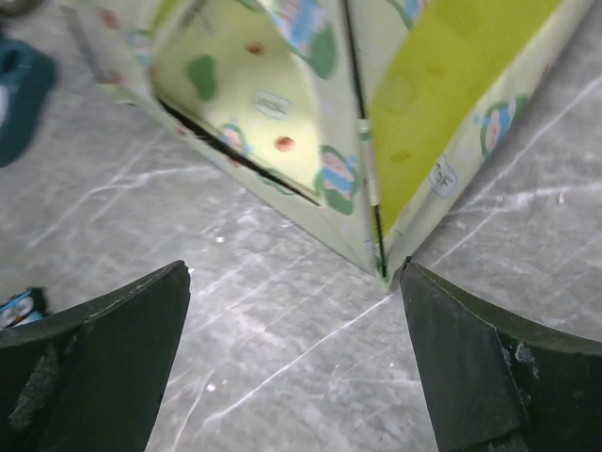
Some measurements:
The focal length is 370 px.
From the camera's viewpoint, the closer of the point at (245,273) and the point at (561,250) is the point at (561,250).
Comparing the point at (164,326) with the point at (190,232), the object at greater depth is the point at (190,232).
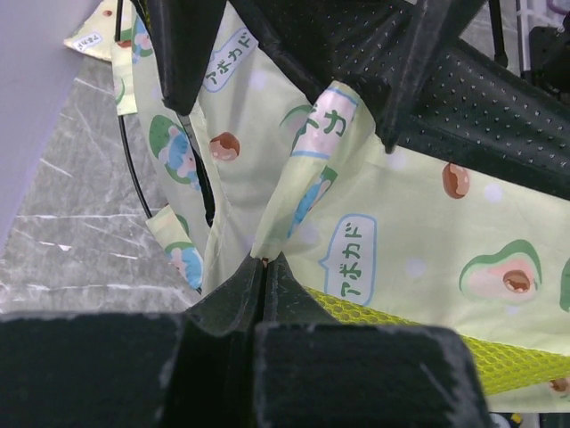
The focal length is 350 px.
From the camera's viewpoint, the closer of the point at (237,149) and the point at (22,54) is the point at (237,149).
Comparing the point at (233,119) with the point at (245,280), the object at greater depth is the point at (233,119).
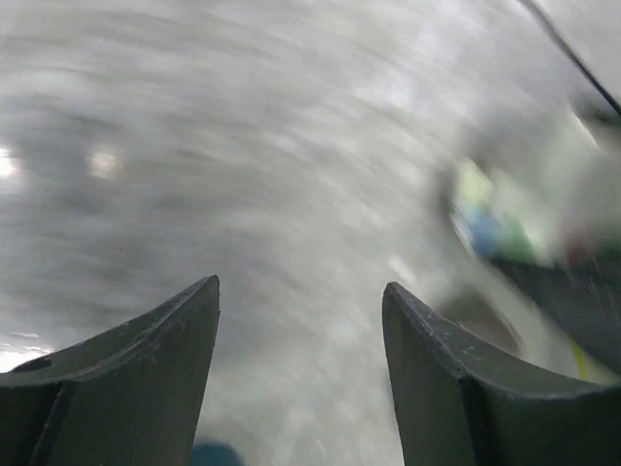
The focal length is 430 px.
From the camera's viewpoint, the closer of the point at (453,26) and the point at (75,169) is the point at (75,169).
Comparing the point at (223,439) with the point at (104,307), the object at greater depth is the point at (223,439).
